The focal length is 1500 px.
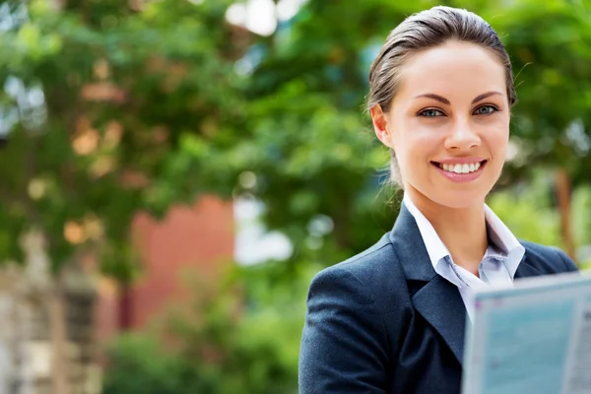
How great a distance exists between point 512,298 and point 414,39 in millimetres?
939

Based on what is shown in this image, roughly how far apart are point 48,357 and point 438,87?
16477 mm

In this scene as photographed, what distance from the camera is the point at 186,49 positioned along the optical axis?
44.2 feet

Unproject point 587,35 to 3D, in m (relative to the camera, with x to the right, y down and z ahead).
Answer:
(2.17, -1.19, 11.11)

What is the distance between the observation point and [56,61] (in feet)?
41.6

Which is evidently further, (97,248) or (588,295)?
(97,248)

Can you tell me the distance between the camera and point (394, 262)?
2531mm

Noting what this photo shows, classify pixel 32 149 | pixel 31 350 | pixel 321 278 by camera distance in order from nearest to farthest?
1. pixel 321 278
2. pixel 32 149
3. pixel 31 350

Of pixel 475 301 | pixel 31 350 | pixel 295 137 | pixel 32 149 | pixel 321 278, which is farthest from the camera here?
pixel 31 350

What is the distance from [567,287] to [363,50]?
11.5 m

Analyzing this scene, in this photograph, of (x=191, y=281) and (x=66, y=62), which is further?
(x=191, y=281)

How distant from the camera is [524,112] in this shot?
12.6 m

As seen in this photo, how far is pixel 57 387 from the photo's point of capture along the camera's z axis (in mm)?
16622

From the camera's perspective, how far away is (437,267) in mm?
2516

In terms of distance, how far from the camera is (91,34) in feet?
42.6

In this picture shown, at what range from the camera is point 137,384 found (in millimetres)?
22077

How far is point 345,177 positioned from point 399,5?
4.96 feet

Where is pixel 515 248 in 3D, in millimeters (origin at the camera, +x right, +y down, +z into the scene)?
(397, 93, 2696)

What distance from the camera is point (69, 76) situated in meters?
14.1

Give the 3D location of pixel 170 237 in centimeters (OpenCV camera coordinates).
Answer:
(-236, 77, 2836)

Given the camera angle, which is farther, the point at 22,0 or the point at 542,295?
the point at 22,0

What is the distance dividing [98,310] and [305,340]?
21.9 metres

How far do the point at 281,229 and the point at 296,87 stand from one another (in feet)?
4.25
